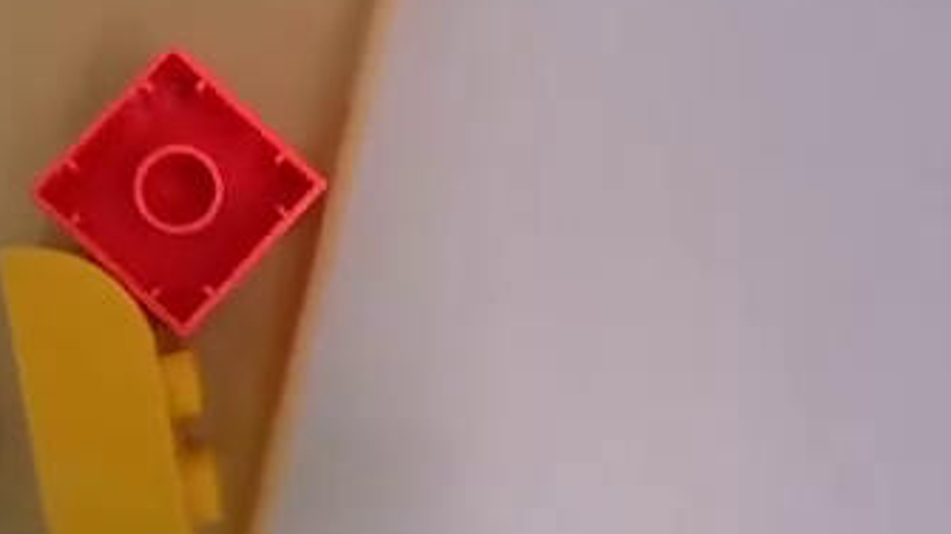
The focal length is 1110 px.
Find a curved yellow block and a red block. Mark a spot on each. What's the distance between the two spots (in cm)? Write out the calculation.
Curved yellow block: at (123, 492), depth ≈ 15.7 cm
Red block: at (174, 188), depth ≈ 17.1 cm
Difference in the image plane ≈ 4.5 cm
Depth difference = 17.1 − 15.7 = 1.4 cm
Distance = √(difference in the image plane² + depth difference²) = √(4.5² + 1.4²) = 4.7 cm
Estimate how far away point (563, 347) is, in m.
0.20
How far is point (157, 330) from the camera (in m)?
0.18
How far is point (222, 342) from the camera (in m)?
0.19
